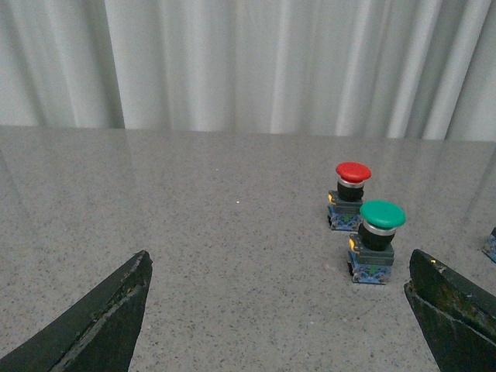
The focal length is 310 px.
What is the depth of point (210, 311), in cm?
26.5
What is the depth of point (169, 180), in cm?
47.4
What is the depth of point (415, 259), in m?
0.094
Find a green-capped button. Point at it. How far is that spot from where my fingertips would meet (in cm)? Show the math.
Where the fingertips would meet: pixel (274, 255), depth ≈ 10.2 cm
Green-capped button: pixel (381, 213), depth ≈ 26.9 cm
Forward = object depth - fingertip depth = 26.9 - 10.2 = 16.7 cm
Right of the fingertips ≈ 10.8 cm
Down from the fingertips ≈ -0.1 cm
Straight-line distance = √(forward² + right² + down²) = √(16.7² + 10.8² + (-0.1)²) = 19.9 cm
